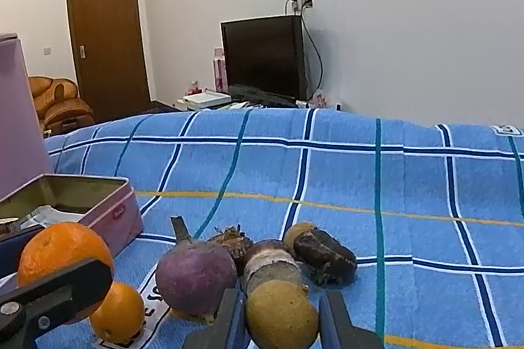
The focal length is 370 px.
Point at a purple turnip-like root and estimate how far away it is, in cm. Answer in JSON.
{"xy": [195, 278], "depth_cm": 20.8}
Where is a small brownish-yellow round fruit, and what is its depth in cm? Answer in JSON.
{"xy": [281, 318], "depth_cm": 11.0}
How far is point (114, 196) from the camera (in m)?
0.29
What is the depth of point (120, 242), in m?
0.30
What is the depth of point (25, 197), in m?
0.33
